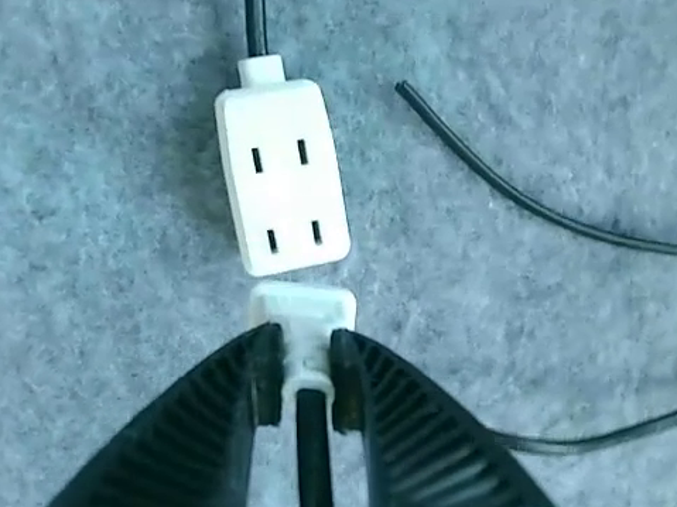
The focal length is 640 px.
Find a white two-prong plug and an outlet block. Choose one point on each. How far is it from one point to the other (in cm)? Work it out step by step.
White two-prong plug: at (300, 312), depth ~ 13.2 cm
Outlet block: at (283, 175), depth ~ 16.4 cm
Gap in the image plane ~ 3.1 cm
Depth gap = 16.4 - 13.2 = 3.2 cm
Total distance = sqrt(gap in the image plane**2 + depth gap**2) = sqrt(3.1**2 + 3.2**2) = 4.5 cm
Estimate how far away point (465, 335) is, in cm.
20.0
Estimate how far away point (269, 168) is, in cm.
16.3
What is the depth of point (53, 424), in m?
0.18
